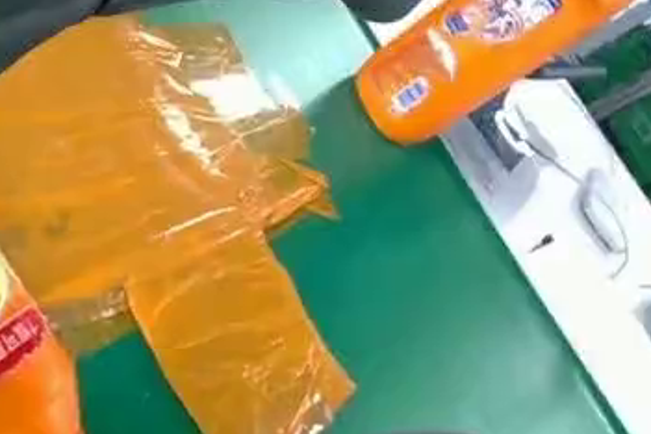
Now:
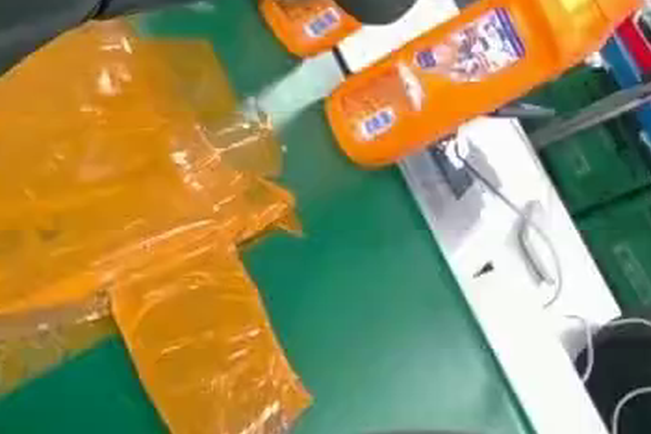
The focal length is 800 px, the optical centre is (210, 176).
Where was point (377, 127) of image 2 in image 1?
[411, 99]
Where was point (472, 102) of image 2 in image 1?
[509, 63]
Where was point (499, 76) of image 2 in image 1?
[536, 33]
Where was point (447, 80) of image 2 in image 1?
[481, 42]
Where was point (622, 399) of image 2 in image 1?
out of view
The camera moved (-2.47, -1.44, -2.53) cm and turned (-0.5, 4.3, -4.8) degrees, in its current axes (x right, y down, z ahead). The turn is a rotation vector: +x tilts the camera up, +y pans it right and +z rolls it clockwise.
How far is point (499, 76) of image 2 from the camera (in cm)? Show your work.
Same point in image 1: (536, 33)
Lens distortion: small
Corrected for the turn = (536, 33) rotated by (0.5, -4.3, 4.8) degrees = (479, 54)
Parallax in y = 54 - 76 = -22 px
Pixels from centre = 54 - 176 = -122 px
Depth = (focal length * move down - pixels from centre * move ahead) / parallax = (800 * (-1.44) - (-122) * (-2.53)) / (-22) = (-1152 - 308.66) / (-22) = -1460.66 / (-22) = 66.4 cm
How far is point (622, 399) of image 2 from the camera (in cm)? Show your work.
Same point in image 1: out of view, so can't triangulate
Depth by eye ≈ 92.6 cm
